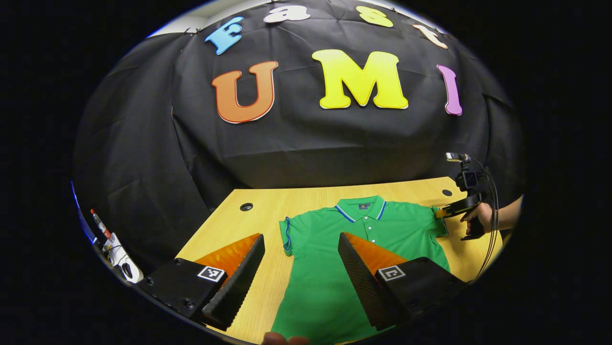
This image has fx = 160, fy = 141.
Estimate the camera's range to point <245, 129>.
55.9 cm.

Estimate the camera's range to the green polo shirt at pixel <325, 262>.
28.3 cm.

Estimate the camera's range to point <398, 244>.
28.5 cm.

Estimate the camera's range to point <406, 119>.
45.3 cm.

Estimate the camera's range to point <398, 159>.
53.8 cm.

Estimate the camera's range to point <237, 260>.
8.9 cm.

